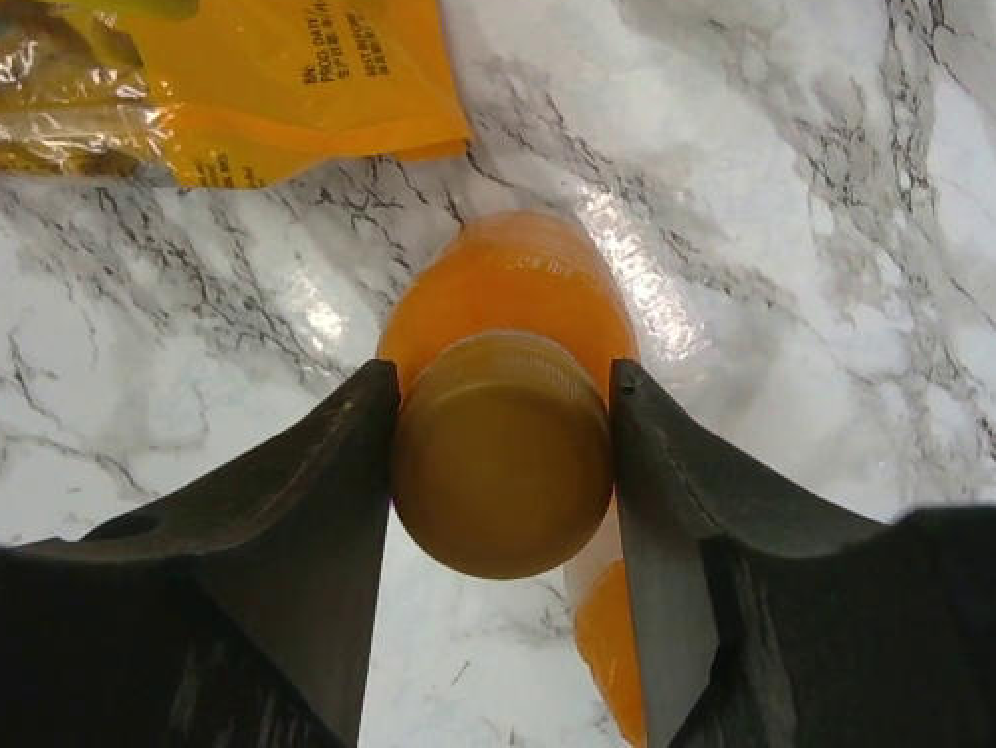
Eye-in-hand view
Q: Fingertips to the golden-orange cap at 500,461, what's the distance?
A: Around 1.0in
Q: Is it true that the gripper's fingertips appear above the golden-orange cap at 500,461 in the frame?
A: Yes
